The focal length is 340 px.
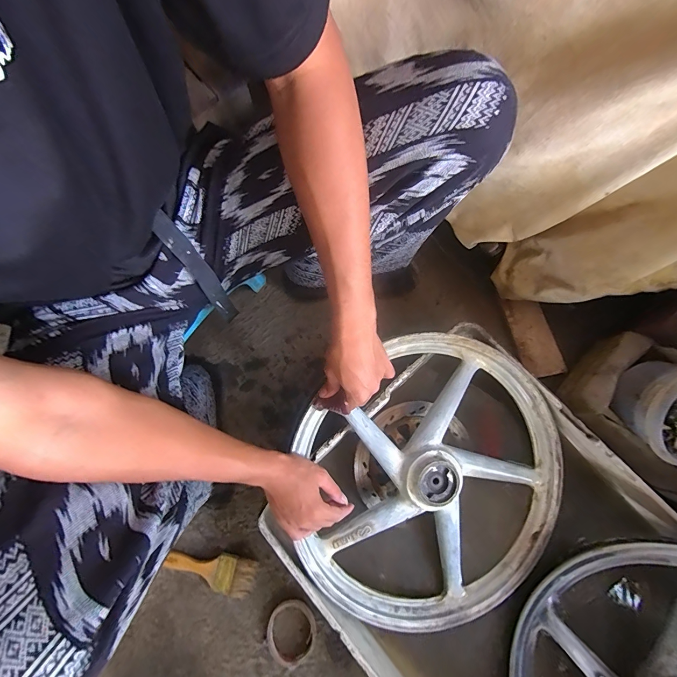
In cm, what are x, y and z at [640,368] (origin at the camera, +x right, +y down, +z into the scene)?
(50.3, 5.1, 57.0)

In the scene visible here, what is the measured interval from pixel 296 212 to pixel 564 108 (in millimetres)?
322

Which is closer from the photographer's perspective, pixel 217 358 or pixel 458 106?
pixel 458 106

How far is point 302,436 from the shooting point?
49.4 cm

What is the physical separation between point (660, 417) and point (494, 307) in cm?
30.7

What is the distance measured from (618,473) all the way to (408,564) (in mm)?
367

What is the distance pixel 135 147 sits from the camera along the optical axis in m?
0.272

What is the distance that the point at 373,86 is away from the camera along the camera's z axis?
318mm

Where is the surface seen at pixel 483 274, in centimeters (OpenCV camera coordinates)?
(29.2, -12.8, 69.0)

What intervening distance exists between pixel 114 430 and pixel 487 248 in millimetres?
603

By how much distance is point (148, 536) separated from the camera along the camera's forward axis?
30.4 cm

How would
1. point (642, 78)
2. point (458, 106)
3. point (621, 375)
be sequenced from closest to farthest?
point (458, 106) < point (642, 78) < point (621, 375)

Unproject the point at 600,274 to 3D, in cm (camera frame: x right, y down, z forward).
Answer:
(41.2, -10.0, 53.9)

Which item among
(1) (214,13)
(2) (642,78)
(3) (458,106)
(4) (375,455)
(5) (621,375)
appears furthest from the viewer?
(5) (621,375)

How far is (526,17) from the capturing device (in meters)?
0.358

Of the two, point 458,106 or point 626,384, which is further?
point 626,384

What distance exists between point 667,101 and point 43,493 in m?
0.654

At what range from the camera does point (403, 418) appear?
0.594 m

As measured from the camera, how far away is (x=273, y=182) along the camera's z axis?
0.392 metres

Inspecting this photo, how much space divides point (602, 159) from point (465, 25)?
227 millimetres

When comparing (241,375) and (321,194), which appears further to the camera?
(241,375)

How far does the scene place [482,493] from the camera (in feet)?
1.892

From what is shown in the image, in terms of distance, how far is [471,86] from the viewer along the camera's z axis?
286mm
